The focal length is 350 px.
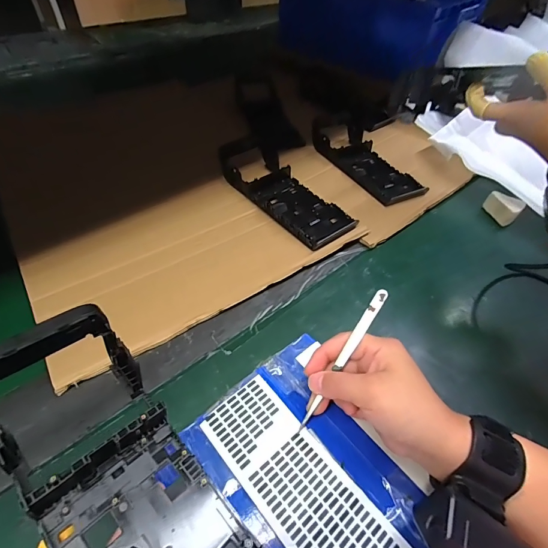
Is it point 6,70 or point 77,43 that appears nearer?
point 6,70

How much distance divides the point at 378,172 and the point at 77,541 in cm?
54.4

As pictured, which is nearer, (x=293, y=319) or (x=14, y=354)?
(x=14, y=354)

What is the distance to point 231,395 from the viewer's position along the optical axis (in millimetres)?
300

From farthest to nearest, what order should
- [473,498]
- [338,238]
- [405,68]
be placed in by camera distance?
[405,68] > [338,238] > [473,498]

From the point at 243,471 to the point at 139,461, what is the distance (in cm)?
9.5

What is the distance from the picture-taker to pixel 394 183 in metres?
0.530

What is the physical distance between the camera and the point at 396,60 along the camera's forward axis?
0.709 metres

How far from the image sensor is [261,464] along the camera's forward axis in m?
0.267

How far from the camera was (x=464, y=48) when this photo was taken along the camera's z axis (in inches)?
26.50

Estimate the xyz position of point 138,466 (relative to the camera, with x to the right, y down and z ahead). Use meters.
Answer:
(-0.077, 0.108, 0.196)

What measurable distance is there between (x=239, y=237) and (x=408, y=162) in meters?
0.346

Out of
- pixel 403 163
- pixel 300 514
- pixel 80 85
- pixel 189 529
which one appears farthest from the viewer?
pixel 80 85

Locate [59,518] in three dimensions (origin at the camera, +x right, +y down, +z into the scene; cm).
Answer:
(-10.7, 12.1, 17.2)

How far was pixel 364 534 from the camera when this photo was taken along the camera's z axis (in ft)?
0.794

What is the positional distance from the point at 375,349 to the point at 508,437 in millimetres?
101

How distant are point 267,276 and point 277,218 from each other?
9.4cm

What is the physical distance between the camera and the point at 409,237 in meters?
0.465

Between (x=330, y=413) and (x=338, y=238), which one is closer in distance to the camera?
(x=330, y=413)

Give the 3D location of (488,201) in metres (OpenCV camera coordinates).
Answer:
(0.317, -0.107, 0.512)

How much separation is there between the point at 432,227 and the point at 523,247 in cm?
11.7

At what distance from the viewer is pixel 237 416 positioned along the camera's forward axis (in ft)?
0.947
